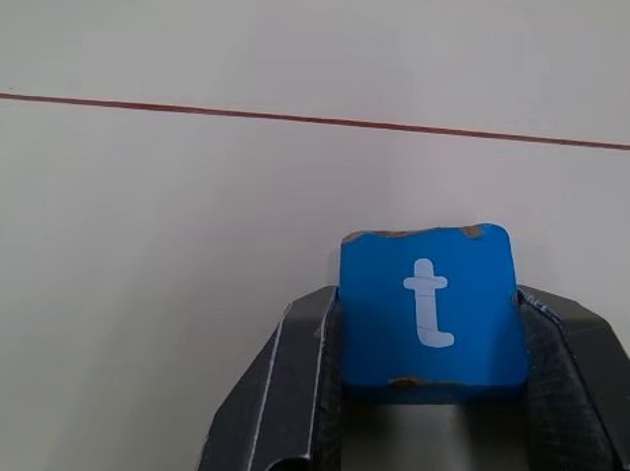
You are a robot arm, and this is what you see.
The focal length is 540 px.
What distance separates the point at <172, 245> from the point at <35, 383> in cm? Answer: 3.8
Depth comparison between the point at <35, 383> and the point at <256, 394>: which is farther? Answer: point at <35, 383>
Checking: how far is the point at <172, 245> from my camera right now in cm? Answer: 11.9
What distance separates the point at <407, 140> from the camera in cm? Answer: 13.4
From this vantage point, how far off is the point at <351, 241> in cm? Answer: 10.3
